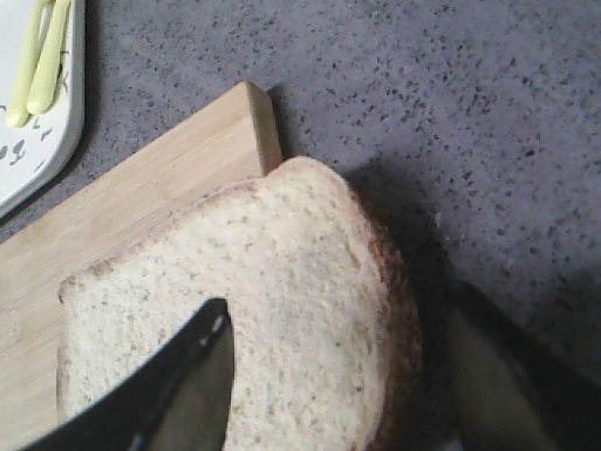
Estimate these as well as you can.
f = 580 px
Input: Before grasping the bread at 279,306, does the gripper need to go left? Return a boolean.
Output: true
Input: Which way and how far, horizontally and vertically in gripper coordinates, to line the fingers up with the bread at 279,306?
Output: left: 1.9 centimeters; down: 2.5 centimeters
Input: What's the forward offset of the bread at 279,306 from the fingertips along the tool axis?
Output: 4.8 centimeters
